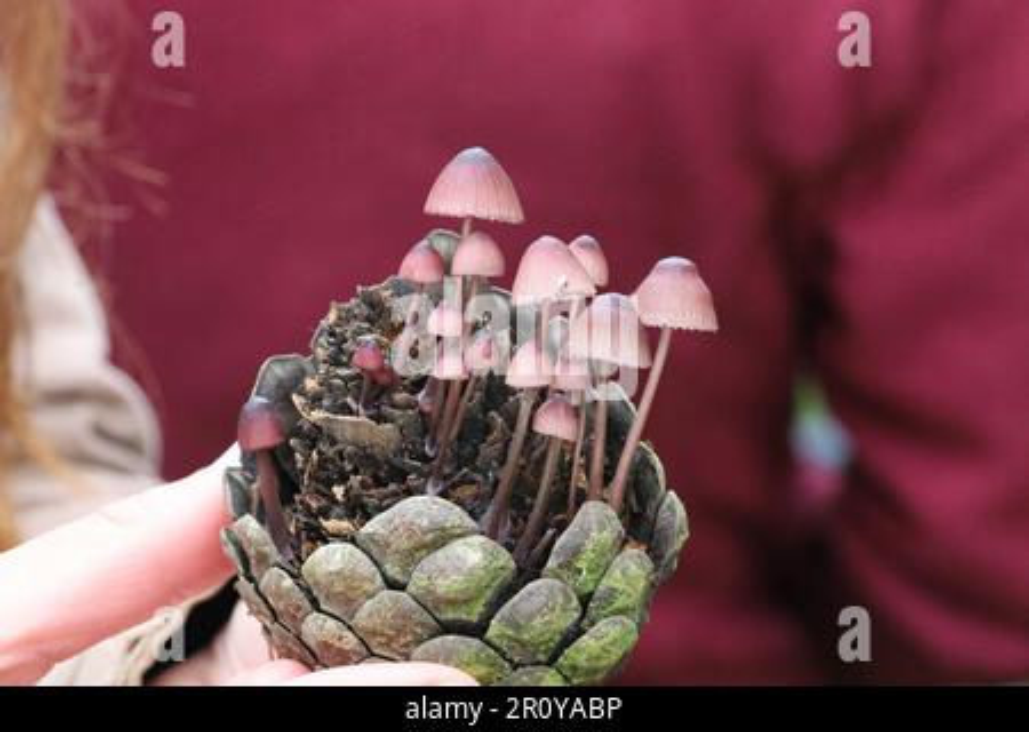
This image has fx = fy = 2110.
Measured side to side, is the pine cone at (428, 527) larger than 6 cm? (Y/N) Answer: Y
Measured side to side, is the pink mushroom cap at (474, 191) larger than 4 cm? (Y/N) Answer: N
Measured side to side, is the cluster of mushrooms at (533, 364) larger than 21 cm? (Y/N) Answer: N
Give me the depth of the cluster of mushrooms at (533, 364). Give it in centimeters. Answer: About 39.3 cm
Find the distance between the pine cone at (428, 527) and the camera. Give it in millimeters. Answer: About 389 mm
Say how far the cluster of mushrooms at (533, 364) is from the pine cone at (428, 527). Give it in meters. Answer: About 0.036 m
